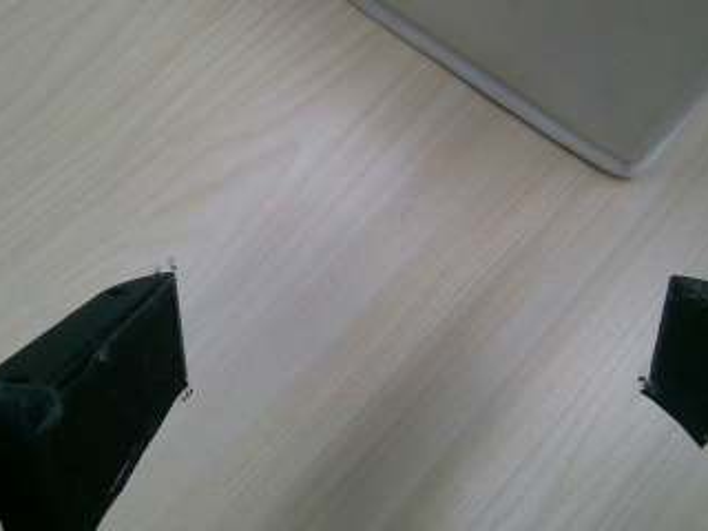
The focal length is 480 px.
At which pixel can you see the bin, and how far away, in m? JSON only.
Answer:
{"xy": [611, 100], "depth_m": 0.171}

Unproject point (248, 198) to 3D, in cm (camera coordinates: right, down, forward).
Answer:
(-4.5, -2.9, 21.0)

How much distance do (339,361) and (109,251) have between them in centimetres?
10.8

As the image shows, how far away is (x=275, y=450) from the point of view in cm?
17.5

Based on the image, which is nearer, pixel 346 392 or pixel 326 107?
pixel 346 392

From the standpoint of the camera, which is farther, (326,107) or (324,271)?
(326,107)

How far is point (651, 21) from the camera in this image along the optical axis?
13.9 cm

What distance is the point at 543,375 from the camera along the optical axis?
7.02 inches

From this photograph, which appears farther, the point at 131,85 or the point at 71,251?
the point at 131,85

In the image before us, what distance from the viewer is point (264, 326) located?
0.19m

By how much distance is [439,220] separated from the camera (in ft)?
0.66

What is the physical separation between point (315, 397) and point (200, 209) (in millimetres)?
94

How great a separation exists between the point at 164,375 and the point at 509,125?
187mm

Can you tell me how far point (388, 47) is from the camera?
0.23m

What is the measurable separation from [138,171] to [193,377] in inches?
3.80

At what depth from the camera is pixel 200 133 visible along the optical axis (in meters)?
0.22

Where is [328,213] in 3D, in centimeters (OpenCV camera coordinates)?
(-1.1, -2.2, 20.5)

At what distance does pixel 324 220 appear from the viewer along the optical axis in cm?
20.4
